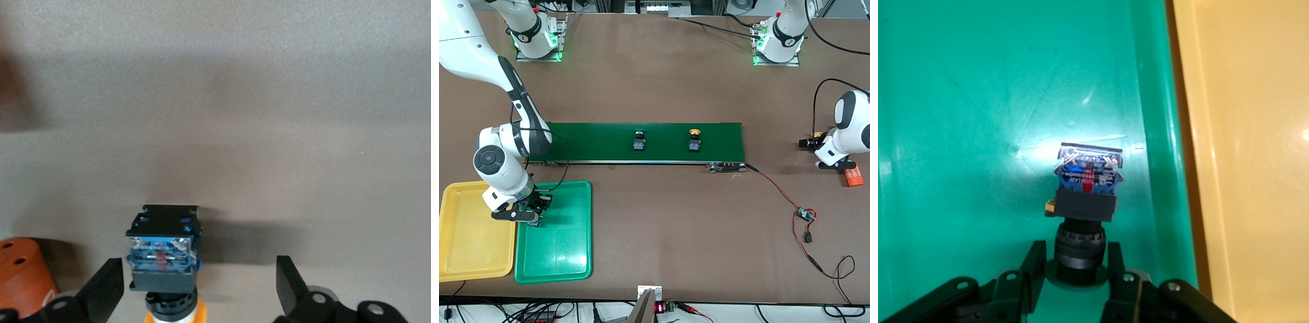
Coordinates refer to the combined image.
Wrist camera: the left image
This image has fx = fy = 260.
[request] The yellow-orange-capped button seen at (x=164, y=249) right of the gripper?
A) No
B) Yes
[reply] A) No
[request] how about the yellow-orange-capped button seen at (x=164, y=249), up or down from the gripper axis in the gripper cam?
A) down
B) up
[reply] B) up
